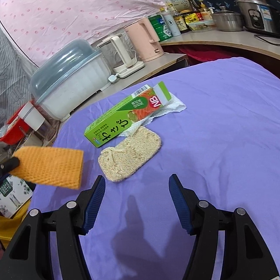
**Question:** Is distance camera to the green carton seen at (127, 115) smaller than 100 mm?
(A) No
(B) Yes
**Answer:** A

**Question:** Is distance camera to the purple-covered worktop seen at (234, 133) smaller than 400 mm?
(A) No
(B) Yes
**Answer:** B

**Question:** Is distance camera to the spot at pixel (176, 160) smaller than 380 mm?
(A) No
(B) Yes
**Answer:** B

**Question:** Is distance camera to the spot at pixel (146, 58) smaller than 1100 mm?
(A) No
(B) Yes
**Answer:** B

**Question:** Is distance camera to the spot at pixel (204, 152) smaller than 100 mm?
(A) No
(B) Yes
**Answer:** A

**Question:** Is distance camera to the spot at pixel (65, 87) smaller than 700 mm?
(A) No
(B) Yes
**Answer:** B

